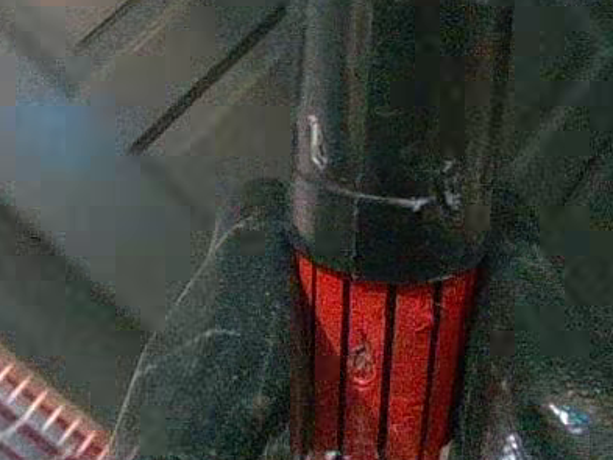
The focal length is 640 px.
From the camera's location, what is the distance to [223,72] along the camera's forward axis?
0.697m

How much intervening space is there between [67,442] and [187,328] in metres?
0.637

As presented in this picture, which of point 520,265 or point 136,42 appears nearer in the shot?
point 520,265

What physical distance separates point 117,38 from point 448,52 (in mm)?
670

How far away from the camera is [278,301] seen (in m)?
0.066

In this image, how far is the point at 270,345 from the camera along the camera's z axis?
6.2cm

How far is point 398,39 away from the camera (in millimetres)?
59

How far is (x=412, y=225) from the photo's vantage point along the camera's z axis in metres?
0.064

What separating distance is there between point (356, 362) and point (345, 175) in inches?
0.84

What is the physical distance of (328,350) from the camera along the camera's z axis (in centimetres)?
7.1

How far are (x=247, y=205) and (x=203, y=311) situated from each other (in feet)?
0.058

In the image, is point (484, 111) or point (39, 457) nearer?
point (484, 111)

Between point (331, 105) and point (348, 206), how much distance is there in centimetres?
1.0

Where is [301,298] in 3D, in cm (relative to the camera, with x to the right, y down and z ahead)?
(-0.1, 0.7, 7.1)

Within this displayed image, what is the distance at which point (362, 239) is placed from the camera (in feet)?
0.213

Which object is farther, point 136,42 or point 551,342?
point 136,42

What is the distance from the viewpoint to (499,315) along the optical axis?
65 mm

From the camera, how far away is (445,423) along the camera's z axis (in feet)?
0.248

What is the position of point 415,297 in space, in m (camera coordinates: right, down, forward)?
(0.011, 0.007, 0.067)

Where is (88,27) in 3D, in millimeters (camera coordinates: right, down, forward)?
(-232, -215, 655)
